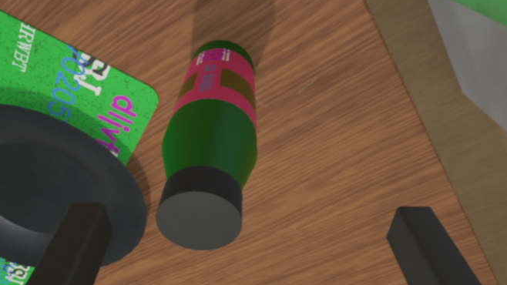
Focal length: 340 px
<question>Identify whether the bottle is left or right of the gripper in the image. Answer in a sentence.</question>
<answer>In the photo, the bottle is found to the left of the gripper.</answer>
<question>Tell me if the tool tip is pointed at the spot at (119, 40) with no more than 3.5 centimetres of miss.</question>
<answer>No</answer>
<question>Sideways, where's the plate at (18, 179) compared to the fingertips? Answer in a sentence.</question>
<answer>Seen from the wrist camera, the plate is offset from the fingertips by 18.0 centimetres to the left.</answer>
